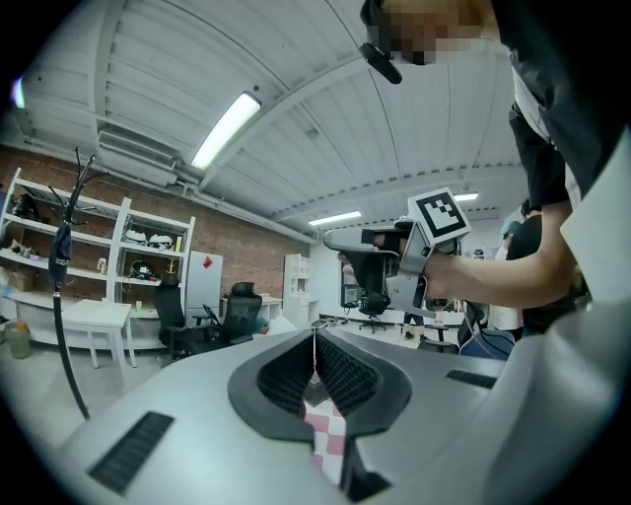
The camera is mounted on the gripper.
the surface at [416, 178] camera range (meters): 2.1
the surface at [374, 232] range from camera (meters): 0.2
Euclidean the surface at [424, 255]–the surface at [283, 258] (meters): 4.4
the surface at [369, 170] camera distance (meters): 2.2
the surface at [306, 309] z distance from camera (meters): 4.0
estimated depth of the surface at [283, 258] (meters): 4.4
